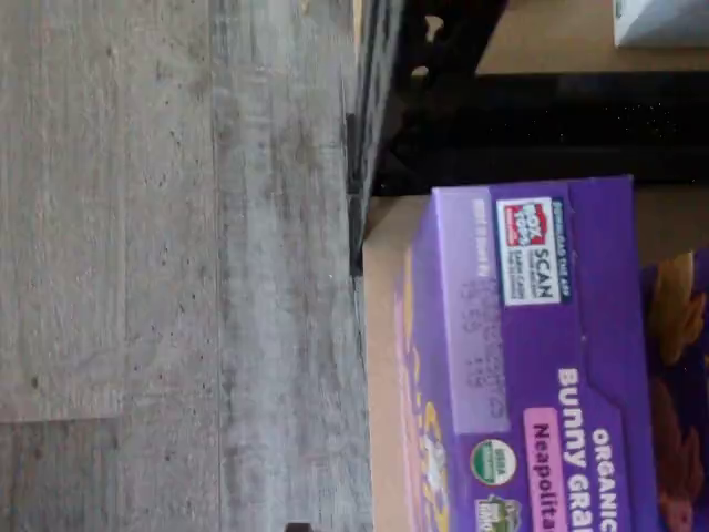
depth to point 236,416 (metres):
0.412
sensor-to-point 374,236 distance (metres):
0.361
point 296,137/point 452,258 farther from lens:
point 296,137
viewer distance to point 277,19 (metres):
0.454
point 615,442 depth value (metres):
0.147
